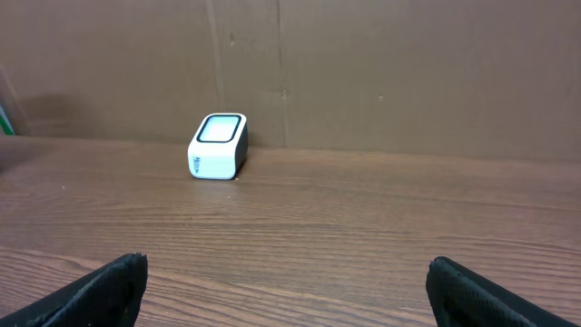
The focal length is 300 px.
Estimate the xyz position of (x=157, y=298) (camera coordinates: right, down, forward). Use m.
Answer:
(-0.136, 0.142, 0.306)

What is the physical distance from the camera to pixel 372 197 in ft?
1.494

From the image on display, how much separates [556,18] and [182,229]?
64.2cm

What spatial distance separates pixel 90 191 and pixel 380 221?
491 millimetres

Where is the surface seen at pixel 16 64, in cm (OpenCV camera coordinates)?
(-69.3, -25.2, 74.7)

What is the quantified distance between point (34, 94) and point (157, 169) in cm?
49.4

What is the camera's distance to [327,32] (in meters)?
0.538

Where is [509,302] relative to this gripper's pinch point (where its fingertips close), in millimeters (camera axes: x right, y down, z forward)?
(48, -4, -31)

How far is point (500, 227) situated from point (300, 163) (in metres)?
0.331

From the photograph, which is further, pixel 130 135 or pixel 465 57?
pixel 130 135

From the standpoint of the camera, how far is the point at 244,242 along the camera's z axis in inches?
14.88

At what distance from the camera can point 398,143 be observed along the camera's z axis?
0.590 metres

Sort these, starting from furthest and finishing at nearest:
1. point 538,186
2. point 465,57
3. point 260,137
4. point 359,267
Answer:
point 260,137
point 465,57
point 538,186
point 359,267

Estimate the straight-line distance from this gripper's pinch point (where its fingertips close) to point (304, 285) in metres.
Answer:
0.237

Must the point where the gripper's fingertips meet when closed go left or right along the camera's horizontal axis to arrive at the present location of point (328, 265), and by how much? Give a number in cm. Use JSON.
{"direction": "right", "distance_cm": 4.6}

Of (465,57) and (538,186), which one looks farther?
(465,57)

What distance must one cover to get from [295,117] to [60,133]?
0.672m

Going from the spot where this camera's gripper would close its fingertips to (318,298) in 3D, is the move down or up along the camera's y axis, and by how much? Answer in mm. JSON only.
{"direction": "down", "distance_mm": 102}

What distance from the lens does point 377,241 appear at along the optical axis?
0.368 meters

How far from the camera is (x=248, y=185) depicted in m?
0.506

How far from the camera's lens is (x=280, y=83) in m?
0.597

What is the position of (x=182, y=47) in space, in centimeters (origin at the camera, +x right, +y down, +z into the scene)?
(-22.1, -24.2, 61.7)

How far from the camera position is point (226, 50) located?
59.7 cm

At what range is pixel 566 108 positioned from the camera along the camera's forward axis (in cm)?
49.5

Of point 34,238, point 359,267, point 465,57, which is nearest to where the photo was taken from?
point 359,267

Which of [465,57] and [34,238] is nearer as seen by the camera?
[34,238]

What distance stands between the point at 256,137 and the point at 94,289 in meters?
0.598
